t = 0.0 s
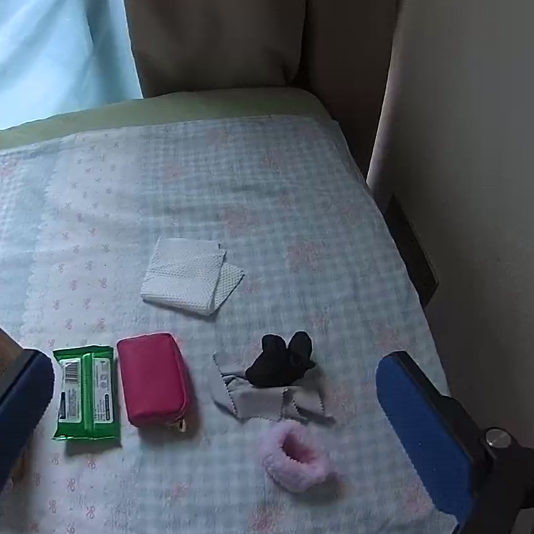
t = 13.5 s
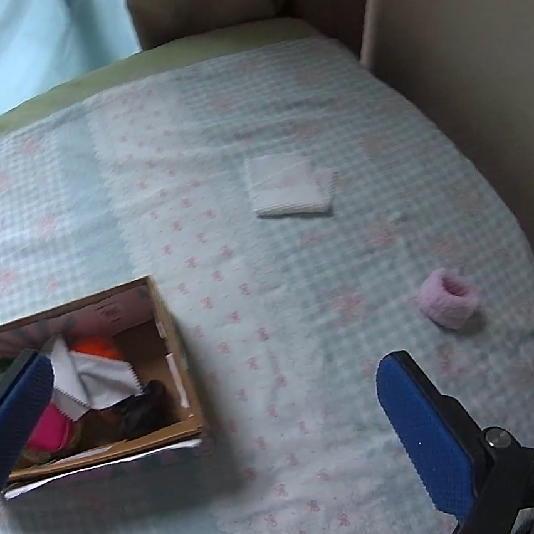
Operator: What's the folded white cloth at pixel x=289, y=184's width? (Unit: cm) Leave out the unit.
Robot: 12.3
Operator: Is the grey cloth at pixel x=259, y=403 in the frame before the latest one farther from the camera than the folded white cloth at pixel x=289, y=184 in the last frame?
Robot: Nope.
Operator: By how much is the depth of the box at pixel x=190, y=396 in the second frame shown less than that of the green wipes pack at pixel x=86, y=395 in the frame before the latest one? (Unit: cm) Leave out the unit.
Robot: 6.4
